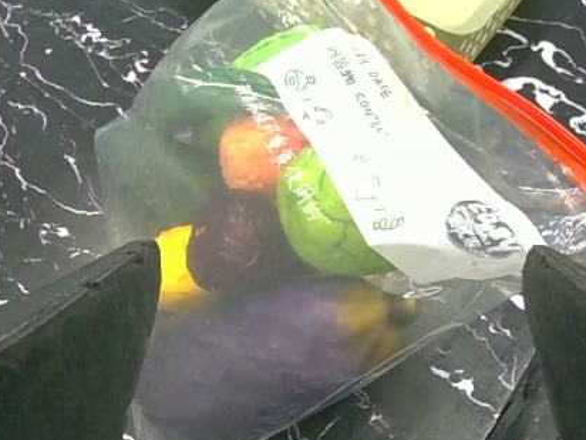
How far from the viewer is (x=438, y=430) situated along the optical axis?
33.6 cm

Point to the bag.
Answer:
[169, 141]

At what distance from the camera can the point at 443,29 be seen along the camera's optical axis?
1.183 feet

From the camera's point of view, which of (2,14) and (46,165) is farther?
(2,14)

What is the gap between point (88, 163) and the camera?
43.4 cm

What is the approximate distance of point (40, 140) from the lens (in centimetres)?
44.7

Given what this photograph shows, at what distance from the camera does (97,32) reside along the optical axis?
49.2 centimetres

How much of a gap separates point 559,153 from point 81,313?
151 millimetres

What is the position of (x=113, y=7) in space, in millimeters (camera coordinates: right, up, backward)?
(-146, 173, -504)

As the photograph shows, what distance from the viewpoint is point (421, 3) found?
0.480m

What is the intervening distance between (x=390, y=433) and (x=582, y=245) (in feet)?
0.620

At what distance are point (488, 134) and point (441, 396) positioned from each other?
0.636 feet

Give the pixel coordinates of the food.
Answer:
[317, 212]

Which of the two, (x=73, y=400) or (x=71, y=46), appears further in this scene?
(x=71, y=46)

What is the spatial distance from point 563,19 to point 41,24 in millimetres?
418

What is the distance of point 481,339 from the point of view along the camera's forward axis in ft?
1.171

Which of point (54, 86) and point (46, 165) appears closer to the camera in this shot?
point (46, 165)

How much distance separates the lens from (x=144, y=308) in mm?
143

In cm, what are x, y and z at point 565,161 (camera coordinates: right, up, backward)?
(8.8, 1.9, -19.1)
